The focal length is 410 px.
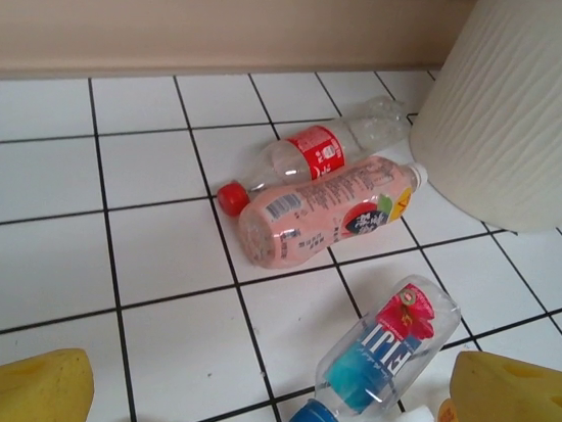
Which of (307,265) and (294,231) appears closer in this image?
(294,231)

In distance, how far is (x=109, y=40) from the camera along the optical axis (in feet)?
1.595

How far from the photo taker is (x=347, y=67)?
633 mm

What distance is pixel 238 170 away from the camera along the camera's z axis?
438 mm

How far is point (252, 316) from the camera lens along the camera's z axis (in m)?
0.339

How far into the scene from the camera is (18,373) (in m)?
0.075

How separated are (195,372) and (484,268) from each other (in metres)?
0.314

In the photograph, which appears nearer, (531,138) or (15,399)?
(15,399)

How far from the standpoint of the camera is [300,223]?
0.331 metres

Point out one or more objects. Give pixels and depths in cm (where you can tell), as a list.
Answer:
- pink bottle (327,213): 35.1 cm
- clear red-labelled bottle (317,151)

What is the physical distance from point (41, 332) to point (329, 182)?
0.872 feet

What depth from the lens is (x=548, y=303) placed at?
0.419 metres

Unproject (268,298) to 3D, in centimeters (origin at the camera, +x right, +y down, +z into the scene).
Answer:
(-1.1, 7.7, 35.2)

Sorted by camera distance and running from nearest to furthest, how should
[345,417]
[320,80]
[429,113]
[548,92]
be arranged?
1. [345,417]
2. [548,92]
3. [429,113]
4. [320,80]

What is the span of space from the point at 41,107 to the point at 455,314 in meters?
0.455

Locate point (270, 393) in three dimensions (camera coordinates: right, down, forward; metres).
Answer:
(-0.008, 0.140, 0.303)

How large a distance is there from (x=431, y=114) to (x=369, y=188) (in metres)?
0.169

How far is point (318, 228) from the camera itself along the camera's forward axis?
34.4cm
